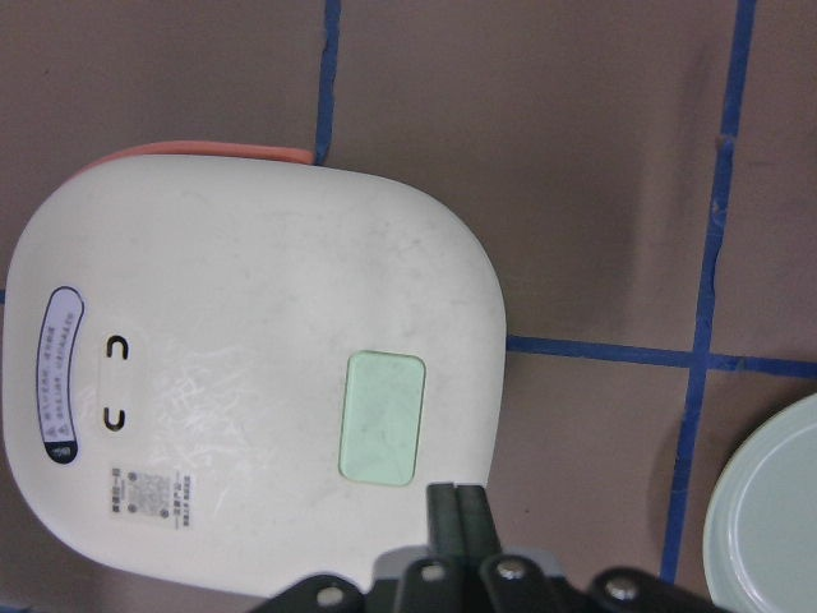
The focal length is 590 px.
The length of the pale green rectangular button at <381, 416> is about 5cm.
